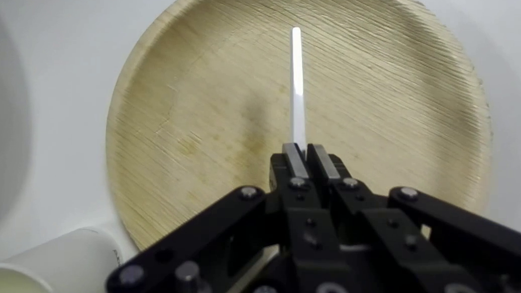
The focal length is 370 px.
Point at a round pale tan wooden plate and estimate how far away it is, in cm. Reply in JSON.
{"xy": [398, 112], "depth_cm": 24.9}
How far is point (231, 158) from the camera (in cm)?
26.2
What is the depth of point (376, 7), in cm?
23.6
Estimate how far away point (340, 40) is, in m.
0.248
